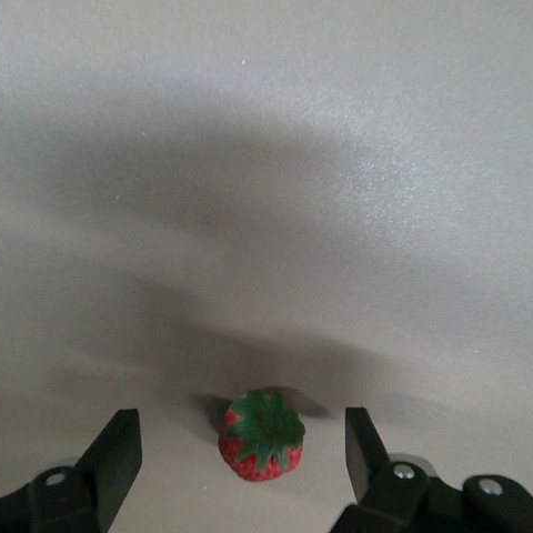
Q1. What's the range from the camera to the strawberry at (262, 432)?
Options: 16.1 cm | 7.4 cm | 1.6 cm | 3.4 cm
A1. 16.1 cm

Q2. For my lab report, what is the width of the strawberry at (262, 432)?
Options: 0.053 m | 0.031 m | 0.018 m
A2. 0.031 m

